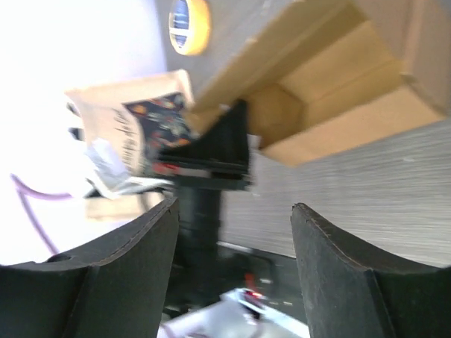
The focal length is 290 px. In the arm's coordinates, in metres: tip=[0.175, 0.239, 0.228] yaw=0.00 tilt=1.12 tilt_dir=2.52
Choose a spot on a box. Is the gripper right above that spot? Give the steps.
Box: at (347, 72)
Spot straight below the gripper: (444, 156)
Error right in the image ≈ -0.102 m
Error up in the image ≈ 0.070 m
Image right, in the arm's axes = (cos(yaw), sin(yaw)) = (cos(0.00), sin(0.00)) = (1.000, 0.000)
Image up, in the arm's axes = (-sin(yaw), cos(yaw)) = (0.000, 1.000)
Move = error right × image right + error up × image up = -0.102 × (1.000, 0.000) + 0.070 × (0.000, 1.000) = (-0.102, 0.070) m
New position = tip + move = (0.175, 0.239) + (-0.102, 0.070) = (0.073, 0.309) m
Distance to move = √((-0.102)² + 0.070²) = 0.124 m
Lined up (within 0.02 m)? 0.124 ≥ 0.02, so no
